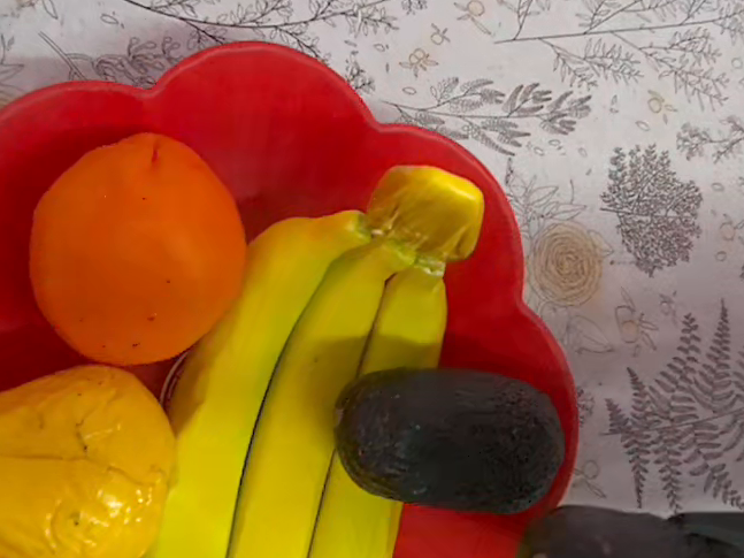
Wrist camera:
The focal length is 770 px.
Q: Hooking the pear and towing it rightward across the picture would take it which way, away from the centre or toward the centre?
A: toward the centre
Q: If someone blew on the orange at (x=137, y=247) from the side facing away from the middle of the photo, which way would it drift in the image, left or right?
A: right
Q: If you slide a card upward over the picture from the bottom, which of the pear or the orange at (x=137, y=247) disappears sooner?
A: the pear
